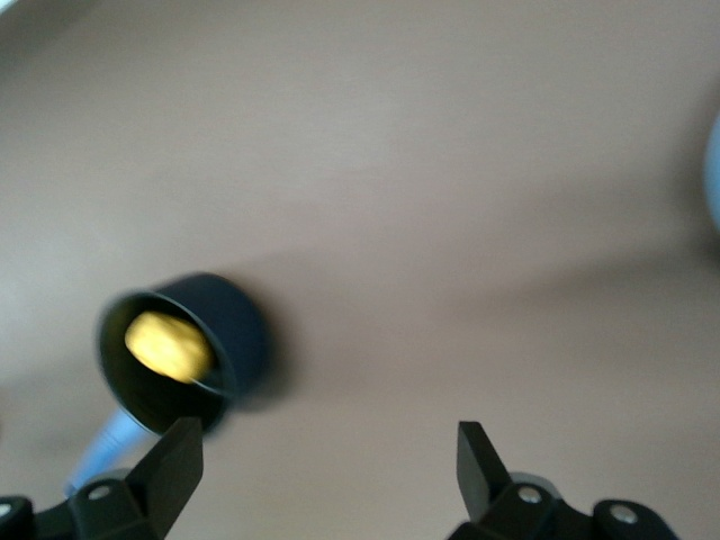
> i need the depth for the surface at (371,278)
In millimeters, please. Leave out the unit.
436
> i need the depth for the surface at (619,459)
In millimeters, please. Leave out the unit.
398
> i need the depth for the surface at (16,351)
In millimeters, please. Leave out the unit.
678
> i need the depth for the surface at (638,306)
In millimeters, please. Leave out the unit.
360
